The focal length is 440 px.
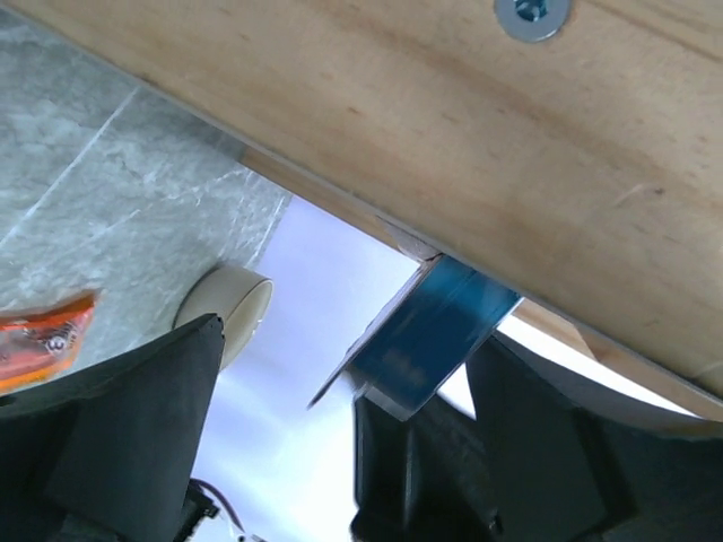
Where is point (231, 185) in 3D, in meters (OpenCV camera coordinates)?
(-0.139, -0.095, 0.474)

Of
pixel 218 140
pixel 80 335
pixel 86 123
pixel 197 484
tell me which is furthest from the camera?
pixel 197 484

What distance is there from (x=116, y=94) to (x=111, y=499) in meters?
0.26

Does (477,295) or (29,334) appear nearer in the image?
(477,295)

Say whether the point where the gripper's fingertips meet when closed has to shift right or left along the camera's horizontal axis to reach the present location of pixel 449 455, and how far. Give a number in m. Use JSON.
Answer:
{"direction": "right", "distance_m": 0.038}

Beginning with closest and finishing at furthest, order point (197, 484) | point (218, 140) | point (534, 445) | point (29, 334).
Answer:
point (534, 445) → point (29, 334) → point (218, 140) → point (197, 484)

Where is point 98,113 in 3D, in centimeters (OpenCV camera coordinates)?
(-15.9, -9.8, 26.7)

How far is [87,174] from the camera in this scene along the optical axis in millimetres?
284

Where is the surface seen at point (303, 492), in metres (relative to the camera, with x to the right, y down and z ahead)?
(-0.103, 0.397, 0.796)

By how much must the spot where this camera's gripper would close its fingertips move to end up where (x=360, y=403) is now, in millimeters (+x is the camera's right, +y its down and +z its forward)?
(6, 33, 24)

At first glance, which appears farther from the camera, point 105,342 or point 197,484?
point 197,484

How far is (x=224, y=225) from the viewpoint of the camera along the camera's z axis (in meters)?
0.51

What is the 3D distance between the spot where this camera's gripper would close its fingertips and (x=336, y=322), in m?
0.60

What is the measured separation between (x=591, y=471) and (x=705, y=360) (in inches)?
0.91

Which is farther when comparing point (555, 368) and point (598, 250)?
point (555, 368)

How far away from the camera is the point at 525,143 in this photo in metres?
0.06

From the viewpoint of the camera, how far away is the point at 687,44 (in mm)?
58

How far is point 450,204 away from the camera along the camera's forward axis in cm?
6.3

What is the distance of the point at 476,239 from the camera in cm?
6.3

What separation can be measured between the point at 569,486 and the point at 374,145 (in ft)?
0.21

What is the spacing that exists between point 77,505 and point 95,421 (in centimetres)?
1.3

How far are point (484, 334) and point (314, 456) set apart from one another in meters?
0.76

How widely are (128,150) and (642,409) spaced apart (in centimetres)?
33.1

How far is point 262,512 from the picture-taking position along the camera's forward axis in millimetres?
813

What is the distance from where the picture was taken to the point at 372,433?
0.18m

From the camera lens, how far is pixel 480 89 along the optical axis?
2.42 inches

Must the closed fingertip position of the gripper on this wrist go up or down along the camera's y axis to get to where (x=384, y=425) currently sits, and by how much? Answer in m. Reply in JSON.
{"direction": "down", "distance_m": 0.042}
